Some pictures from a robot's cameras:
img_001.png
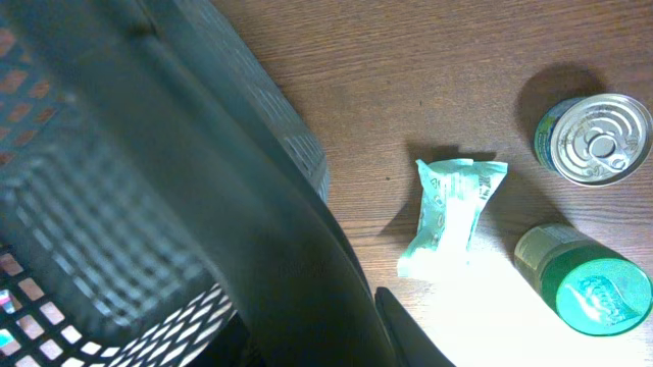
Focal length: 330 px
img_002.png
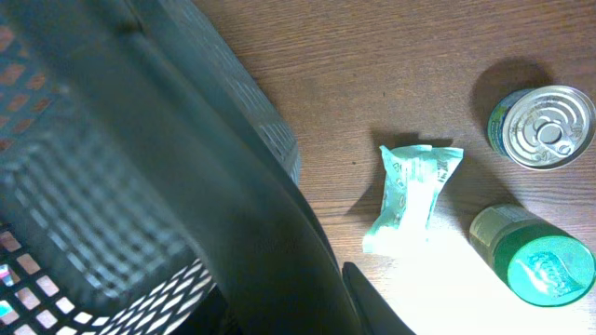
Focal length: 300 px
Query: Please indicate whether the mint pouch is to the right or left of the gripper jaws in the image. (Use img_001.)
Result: right
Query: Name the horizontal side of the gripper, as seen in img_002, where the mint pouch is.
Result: right
